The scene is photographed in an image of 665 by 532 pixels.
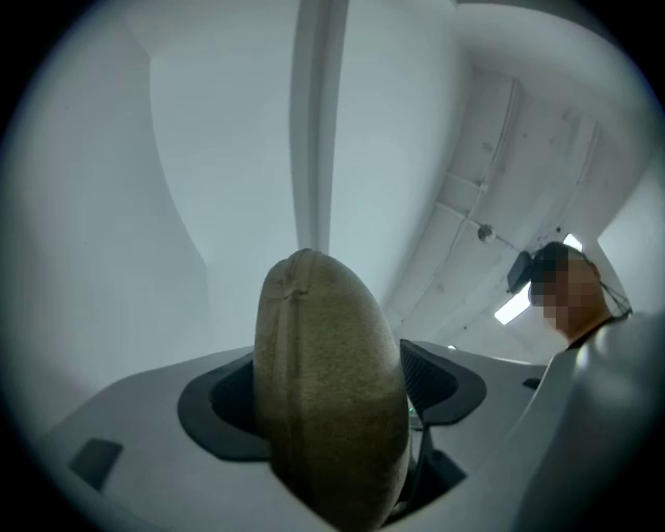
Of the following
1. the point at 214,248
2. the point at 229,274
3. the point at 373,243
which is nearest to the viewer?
the point at 214,248

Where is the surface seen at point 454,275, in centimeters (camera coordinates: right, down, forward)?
(174.1, 13.5, 204.7)

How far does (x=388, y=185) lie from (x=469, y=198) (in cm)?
116.5

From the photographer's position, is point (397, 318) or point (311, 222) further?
point (397, 318)

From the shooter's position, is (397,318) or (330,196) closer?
(330,196)

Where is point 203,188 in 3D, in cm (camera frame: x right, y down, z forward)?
(-59.6, -34.6, 52.5)

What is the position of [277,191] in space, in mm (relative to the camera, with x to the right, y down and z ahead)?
(-317, -396, 751)

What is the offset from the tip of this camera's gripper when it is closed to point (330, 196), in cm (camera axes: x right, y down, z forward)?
(-4.7, -42.8, 68.7)

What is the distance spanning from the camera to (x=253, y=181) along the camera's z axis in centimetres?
64.5

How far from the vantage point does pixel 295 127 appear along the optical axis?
1.913ft

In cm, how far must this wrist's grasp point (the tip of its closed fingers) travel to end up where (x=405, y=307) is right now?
313.8

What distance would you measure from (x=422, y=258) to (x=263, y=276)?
2.136 m

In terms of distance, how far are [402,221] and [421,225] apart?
1.813 feet

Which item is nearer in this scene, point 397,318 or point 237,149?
point 237,149

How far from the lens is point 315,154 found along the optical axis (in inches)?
28.40

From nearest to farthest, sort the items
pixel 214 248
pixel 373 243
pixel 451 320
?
pixel 214 248
pixel 373 243
pixel 451 320

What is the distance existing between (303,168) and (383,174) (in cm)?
51.0

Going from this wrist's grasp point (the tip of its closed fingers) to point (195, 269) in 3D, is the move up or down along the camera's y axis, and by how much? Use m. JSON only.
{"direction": "up", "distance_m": 0.041}

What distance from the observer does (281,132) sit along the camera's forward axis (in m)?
0.568

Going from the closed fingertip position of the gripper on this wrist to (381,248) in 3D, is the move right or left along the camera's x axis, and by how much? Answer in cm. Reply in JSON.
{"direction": "right", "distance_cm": 42.5}

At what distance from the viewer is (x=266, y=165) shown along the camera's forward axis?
2.081ft

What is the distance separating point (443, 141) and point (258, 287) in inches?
77.97

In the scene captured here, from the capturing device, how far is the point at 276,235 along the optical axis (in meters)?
0.912

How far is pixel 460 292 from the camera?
2.056 meters

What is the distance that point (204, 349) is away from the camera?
36.0 cm

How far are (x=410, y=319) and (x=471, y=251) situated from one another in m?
1.922

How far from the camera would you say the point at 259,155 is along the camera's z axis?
0.585 meters
